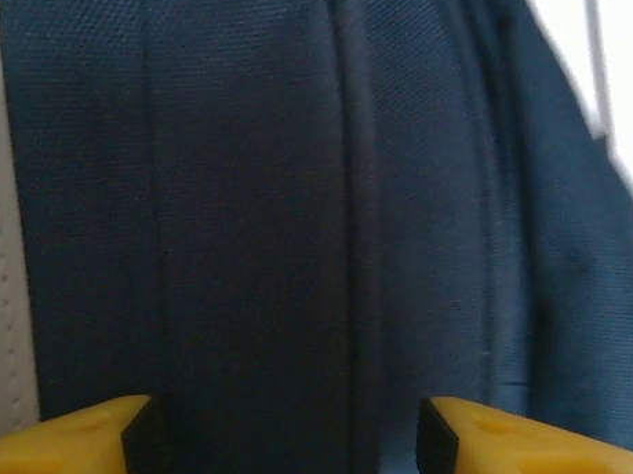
<question>How far does the camera sit from the student bag at (257,194) in mm?</question>
<answer>97 mm.</answer>
<question>does the surface at (603,425) exceed 60 mm in distance from the camera</question>
<answer>Yes.</answer>
<question>If I'm looking through this camera, how far away is the surface at (243,405) in mm?</question>
<answer>98 mm.</answer>
<question>What's the range from the camera to the surface at (559,330) in mm?</question>
<answer>131 mm.</answer>
<question>Not the pixel distance, the real one: how far is the surface at (396,422) from the student bag at (257,194) in mm?</question>
<answer>55 mm.</answer>
<question>How far is the surface at (458,24) to the surface at (603,425) in mm?</question>
<answer>97 mm.</answer>
